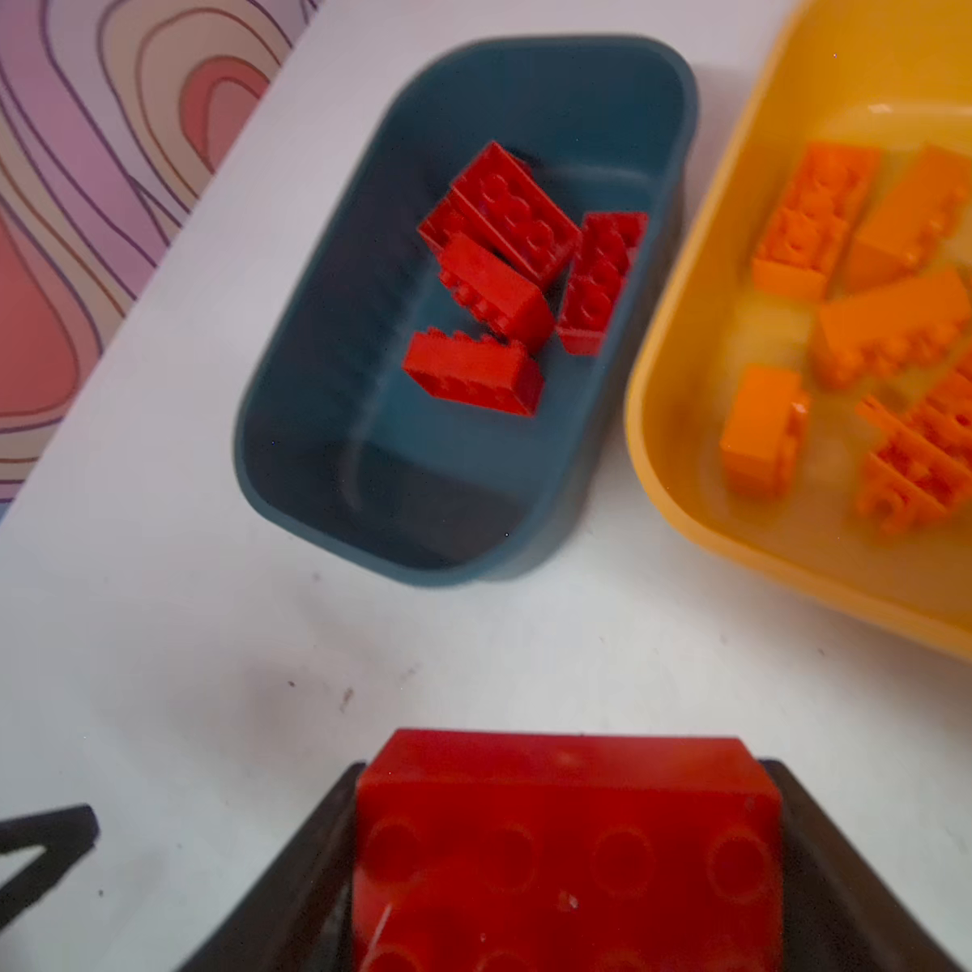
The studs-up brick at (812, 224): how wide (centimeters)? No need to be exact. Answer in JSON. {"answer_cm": 4}
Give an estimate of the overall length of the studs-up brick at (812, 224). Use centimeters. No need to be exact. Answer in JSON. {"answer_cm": 7}
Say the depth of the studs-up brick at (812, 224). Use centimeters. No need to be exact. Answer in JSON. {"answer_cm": 23}
